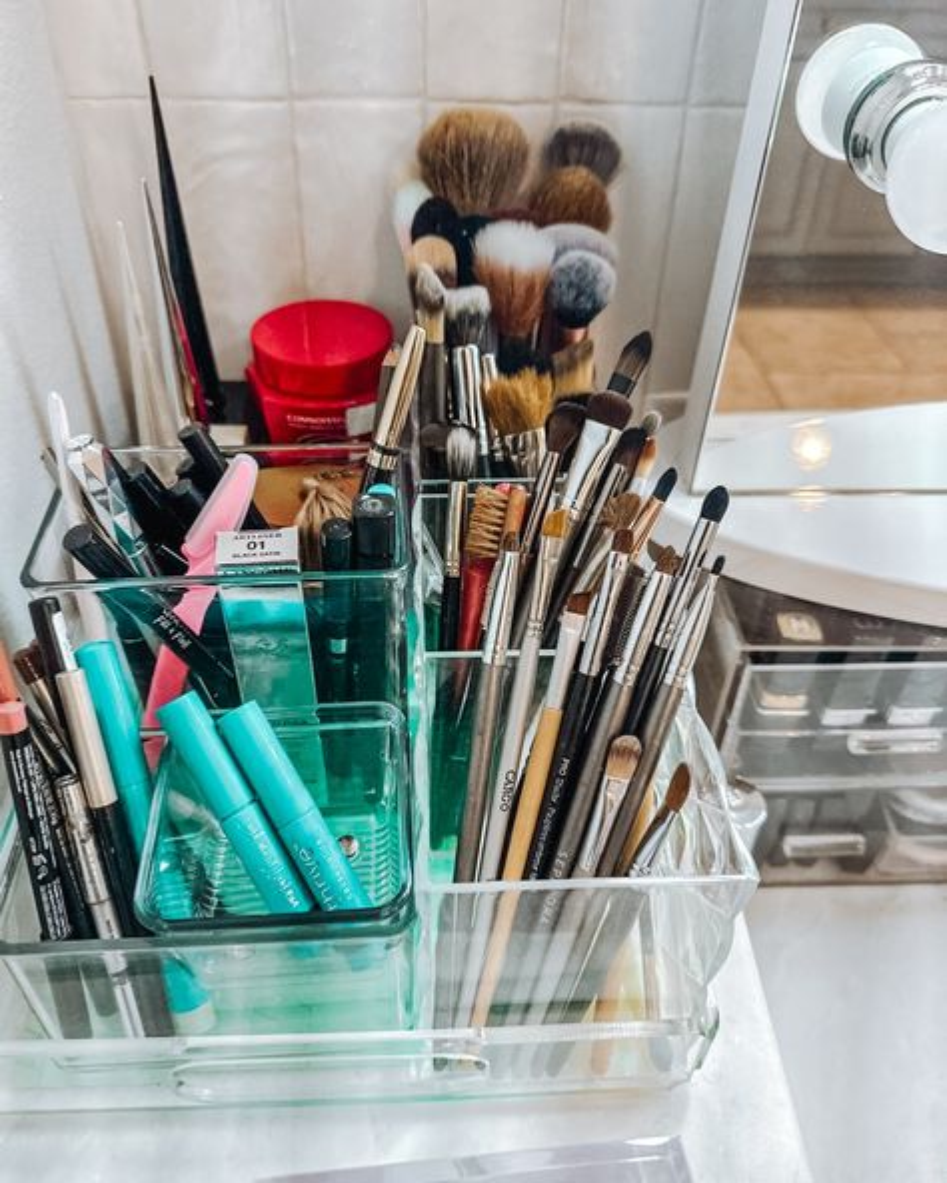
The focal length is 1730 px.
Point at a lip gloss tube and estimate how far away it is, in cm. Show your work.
Location: (232, 804)
Endpoints: (172, 700), (296, 912)
Span in the image = √((296 − 172)² + (912 − 700)²) = 246 px
True span ≈ 6.9 cm
Distance from the camera = focal length × true span / span in the image = 1730 × 6.9 / 246 = 48.5 cm
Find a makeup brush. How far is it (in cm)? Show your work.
Location: (520, 694)
Endpoints: (484, 878), (556, 510)
Span in the image = √((556 − 484)² + (878 − 510)²) = 375 px
True span ≈ 11.0 cm
Distance from the camera = focal length × true span / span in the image = 1730 × 11.0 / 375 = 50.7 cm
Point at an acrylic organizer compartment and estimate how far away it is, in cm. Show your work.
Location: (592, 942)
Endpoints: (544, 658), (600, 1086)
Span in the image = √((600 − 544)² + (1086 − 658)²) = 432 px
True span ≈ 13.0 cm
Distance from the camera = focal length × true span / span in the image = 1730 × 13.0 / 432 = 52.1 cm
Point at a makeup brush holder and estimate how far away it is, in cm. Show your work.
Location: (264, 608)
Endpoints: (24, 568), (416, 624)
Span in the image = √((416 − 24)² + (624 − 568)²) = 396 px
True span ≈ 12.3 cm
Distance from the camera = focal length × true span / span in the image = 1730 × 12.3 / 396 = 53.7 cm
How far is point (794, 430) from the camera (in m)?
0.714
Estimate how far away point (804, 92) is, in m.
0.619
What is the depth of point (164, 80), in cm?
63.2
